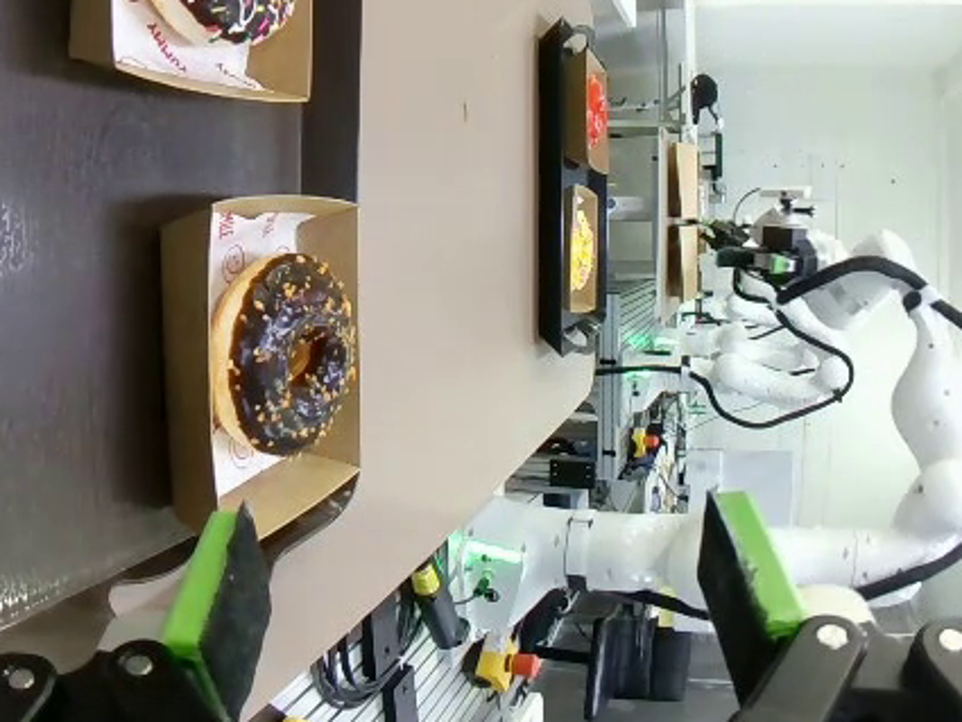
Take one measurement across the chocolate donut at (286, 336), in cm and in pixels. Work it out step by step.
True span: about 8.9 cm
Edge pixels: (284, 256), (284, 453)
Span in pixels = 453 - 256 = 197 px
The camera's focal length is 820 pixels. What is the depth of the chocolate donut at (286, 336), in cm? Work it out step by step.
Distance from the camera = focal length * true span / span in pixels = 820 * 8.9 / 197 = 37.0 cm
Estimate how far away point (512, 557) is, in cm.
106.3
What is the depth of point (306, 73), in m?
0.365
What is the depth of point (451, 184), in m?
0.647
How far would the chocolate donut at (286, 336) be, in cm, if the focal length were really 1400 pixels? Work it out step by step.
Distance from the camera = focal length * true span / span in pixels = 1400 * 8.9 / 197 = 63.2 cm
